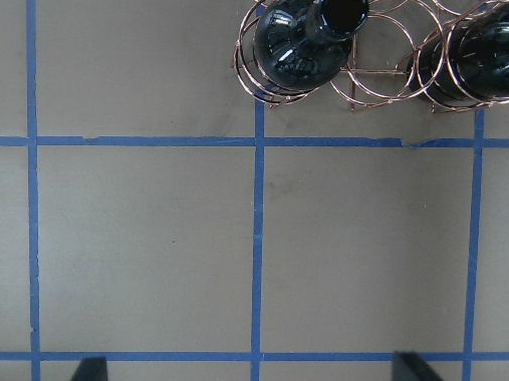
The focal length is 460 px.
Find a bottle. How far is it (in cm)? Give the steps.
Pixel: (302, 45)
Edge pixels: (265, 13), (349, 51)
Size in the image = √((349 − 265)² + (51 − 13)²) = 92 px
Actual size ≈ 6.7 cm
Depth = focal length × actual size ÷ size in the image = 460 × 6.7 ÷ 92 = 33.5 cm
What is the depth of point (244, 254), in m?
0.51
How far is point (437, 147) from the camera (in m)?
0.51
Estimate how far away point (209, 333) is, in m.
0.52
